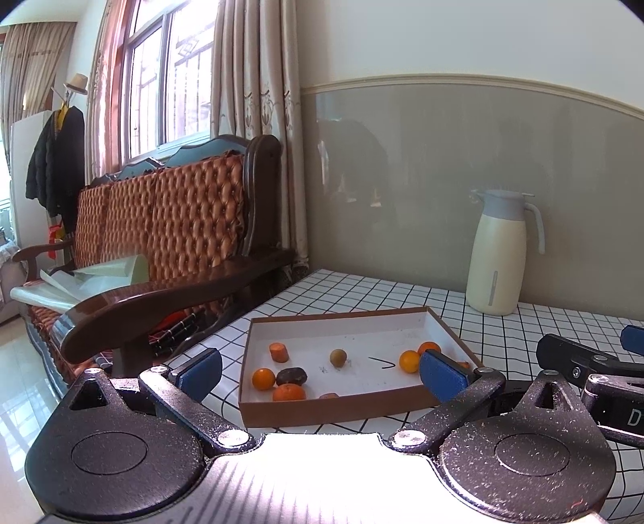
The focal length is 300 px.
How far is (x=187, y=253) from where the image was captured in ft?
2.85

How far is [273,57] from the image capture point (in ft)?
2.36

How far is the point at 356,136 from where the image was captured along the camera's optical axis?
0.77m

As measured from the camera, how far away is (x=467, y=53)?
54.5cm

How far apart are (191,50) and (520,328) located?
1.78 metres

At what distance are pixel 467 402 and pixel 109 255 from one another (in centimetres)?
152.0

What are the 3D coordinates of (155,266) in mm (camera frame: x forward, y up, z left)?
(960, 44, 593)

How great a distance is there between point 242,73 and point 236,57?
0.07 m

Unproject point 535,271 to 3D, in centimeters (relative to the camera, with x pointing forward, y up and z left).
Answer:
(63.0, 1.8, -54.8)

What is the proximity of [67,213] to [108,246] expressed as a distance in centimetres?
94.6

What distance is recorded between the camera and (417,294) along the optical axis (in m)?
0.72

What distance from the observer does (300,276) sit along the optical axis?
0.94m

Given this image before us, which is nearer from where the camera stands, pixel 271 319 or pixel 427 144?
pixel 271 319

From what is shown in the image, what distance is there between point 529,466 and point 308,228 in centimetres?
90.9

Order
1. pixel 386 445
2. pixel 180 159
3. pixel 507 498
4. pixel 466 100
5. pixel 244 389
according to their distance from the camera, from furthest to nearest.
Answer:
1. pixel 180 159
2. pixel 466 100
3. pixel 244 389
4. pixel 386 445
5. pixel 507 498

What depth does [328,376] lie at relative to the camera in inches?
17.13

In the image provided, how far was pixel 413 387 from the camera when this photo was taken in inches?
13.44

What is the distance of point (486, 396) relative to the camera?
0.248 ft

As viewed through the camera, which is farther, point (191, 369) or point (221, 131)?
point (221, 131)

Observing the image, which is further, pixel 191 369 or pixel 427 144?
pixel 427 144

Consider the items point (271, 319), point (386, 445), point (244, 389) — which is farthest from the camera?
point (271, 319)

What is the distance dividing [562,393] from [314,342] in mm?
468

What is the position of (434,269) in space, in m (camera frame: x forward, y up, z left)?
(0.771, 0.026, -0.301)
